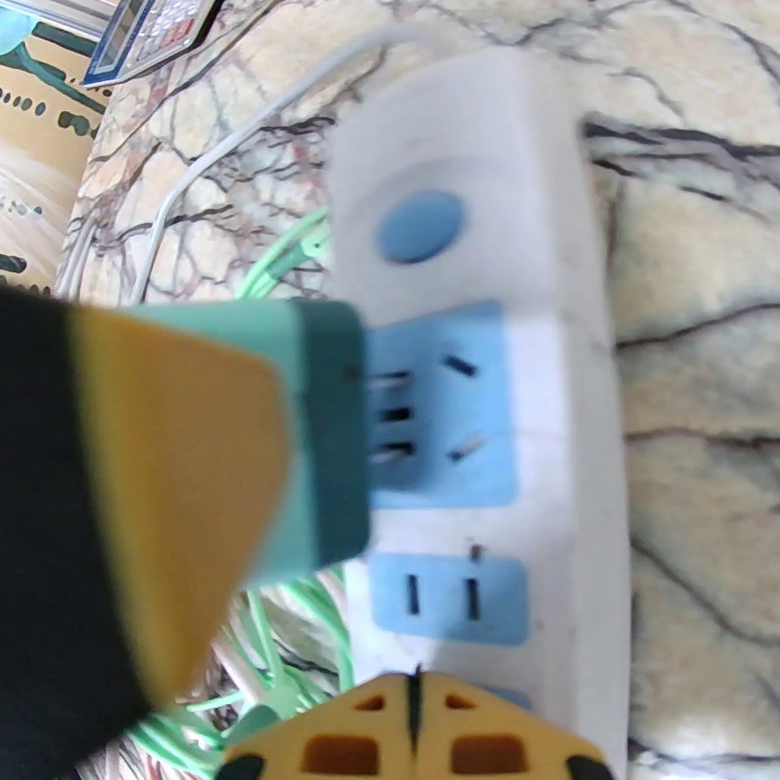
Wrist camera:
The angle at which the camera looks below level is 46 degrees.
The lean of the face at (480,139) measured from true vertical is 81 degrees.
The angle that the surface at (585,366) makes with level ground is 80 degrees.
